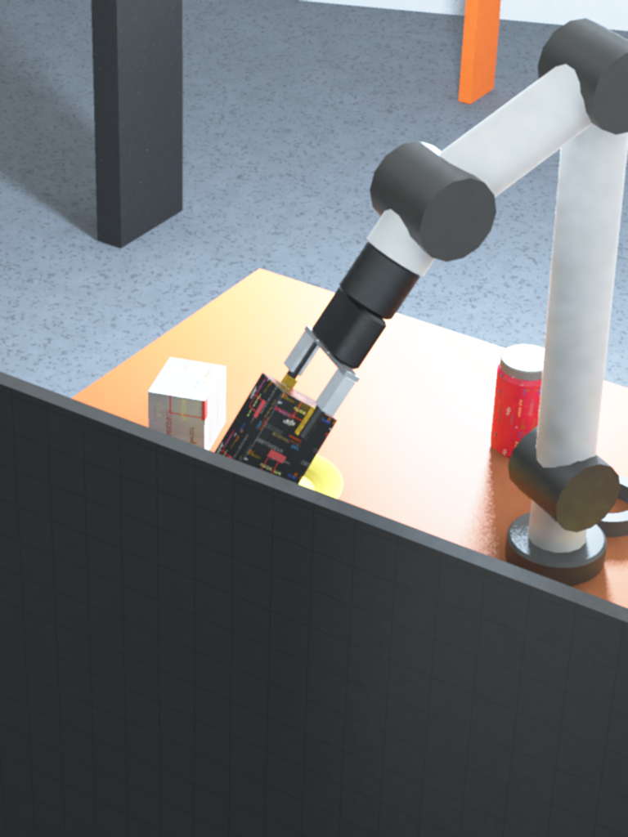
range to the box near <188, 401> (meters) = 2.62
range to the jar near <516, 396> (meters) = 2.63
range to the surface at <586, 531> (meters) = 2.46
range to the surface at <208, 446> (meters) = 2.67
